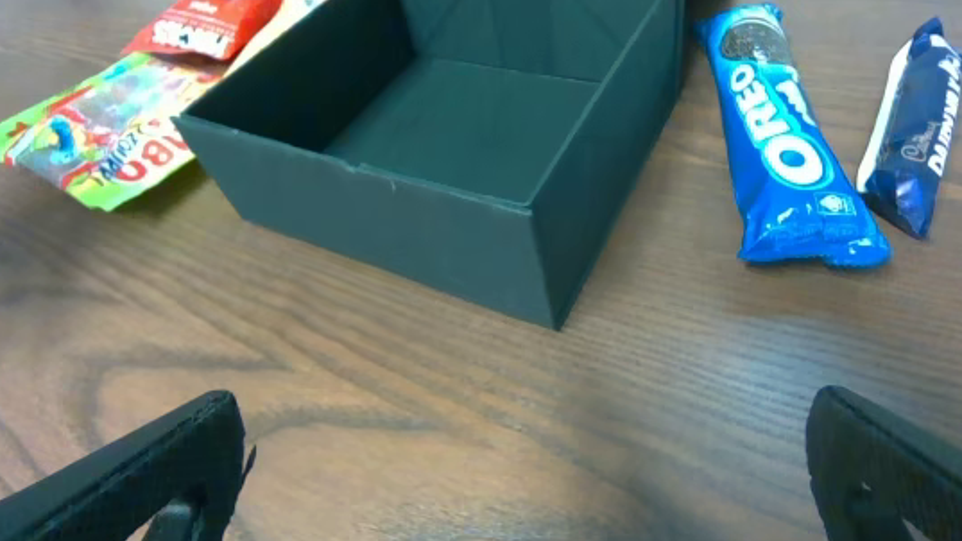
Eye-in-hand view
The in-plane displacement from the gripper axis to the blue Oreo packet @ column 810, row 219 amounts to 12.1 cm to the right and 2.7 cm down.
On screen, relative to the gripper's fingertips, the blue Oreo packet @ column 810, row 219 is higher.
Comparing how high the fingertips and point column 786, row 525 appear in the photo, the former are higher.
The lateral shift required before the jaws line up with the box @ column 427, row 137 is 5.8 cm to the left.
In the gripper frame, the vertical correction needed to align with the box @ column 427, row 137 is 3.1 cm down.
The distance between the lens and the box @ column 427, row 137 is 36.4 cm.
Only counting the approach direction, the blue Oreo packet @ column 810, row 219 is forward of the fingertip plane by 14.8 cm.
